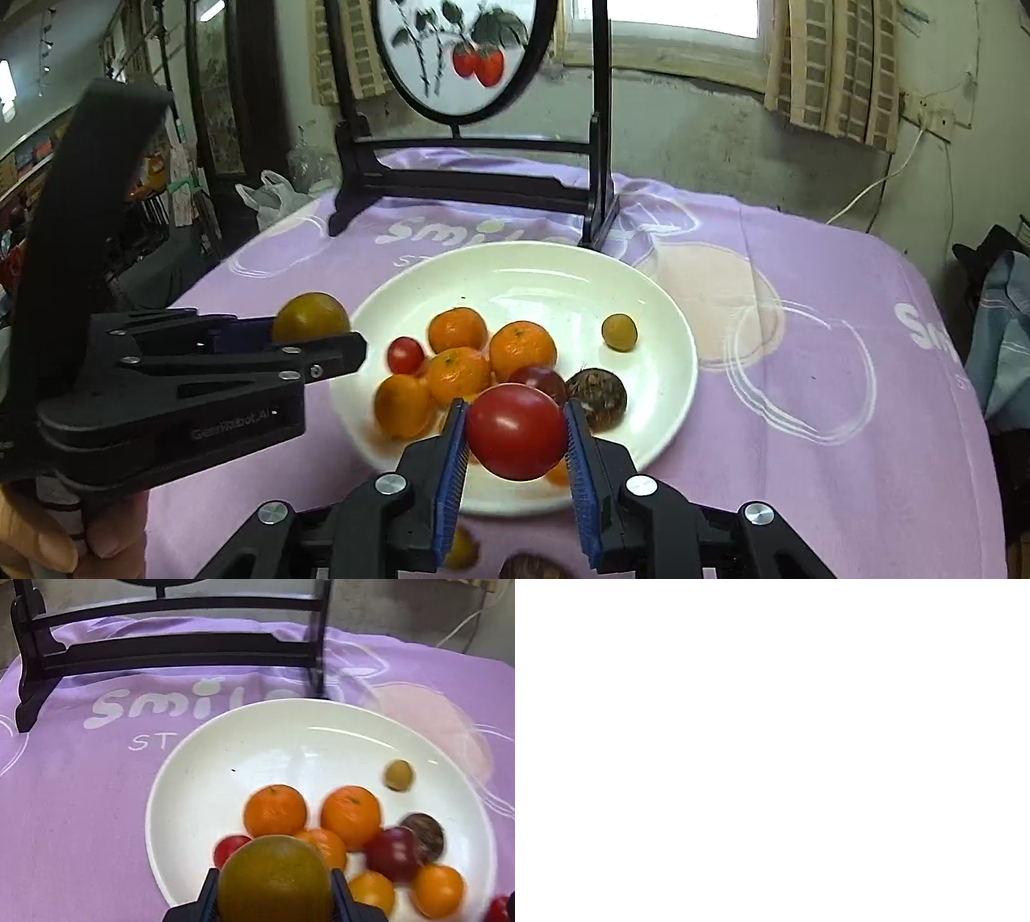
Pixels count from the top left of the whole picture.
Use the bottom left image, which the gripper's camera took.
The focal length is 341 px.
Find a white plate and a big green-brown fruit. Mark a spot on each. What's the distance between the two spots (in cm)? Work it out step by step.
White plate: pixel (223, 747), depth: about 28.3 cm
Big green-brown fruit: pixel (273, 904), depth: about 9.3 cm
Gap across the image: about 8.3 cm
Depth gap = 28.3 - 9.3 = 19.0 cm
Total distance = sqrt(gap across the image^2 + depth gap^2) = sqrt(8.3^2 + 19.0^2) = 20.7 cm
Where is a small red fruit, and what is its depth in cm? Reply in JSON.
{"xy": [497, 915], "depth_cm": 19.5}
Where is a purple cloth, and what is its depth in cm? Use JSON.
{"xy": [30, 846], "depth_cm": 21.8}
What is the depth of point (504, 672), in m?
0.460
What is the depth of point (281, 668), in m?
0.395
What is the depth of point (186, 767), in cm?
25.6
